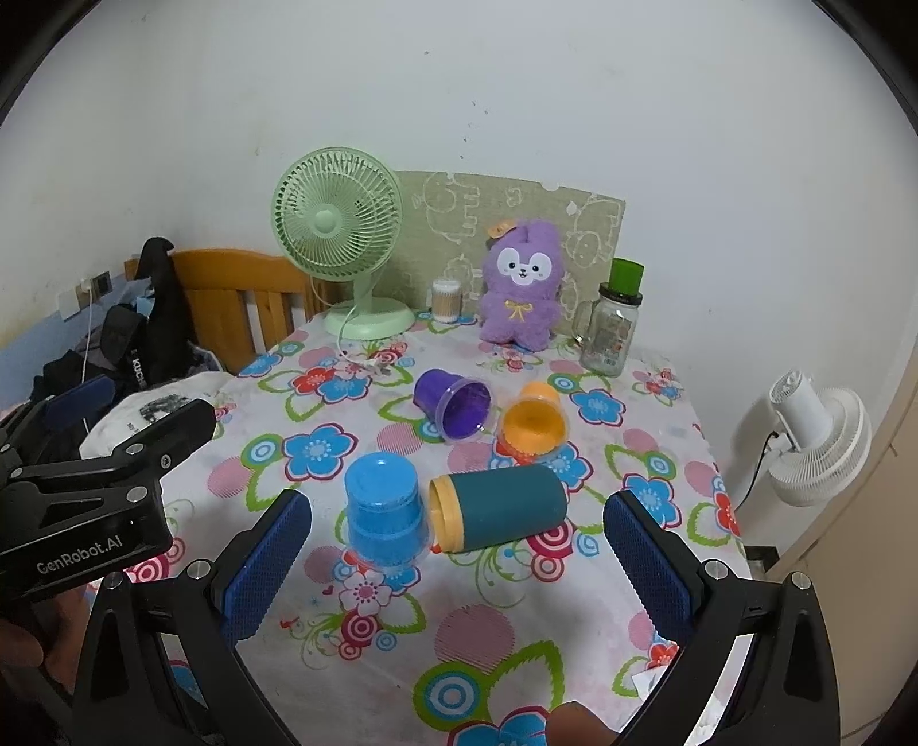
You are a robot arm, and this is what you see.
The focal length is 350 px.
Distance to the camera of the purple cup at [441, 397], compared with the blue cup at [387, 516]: farther.
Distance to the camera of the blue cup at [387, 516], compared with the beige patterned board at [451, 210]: closer.
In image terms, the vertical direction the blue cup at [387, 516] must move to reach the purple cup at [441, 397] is up.
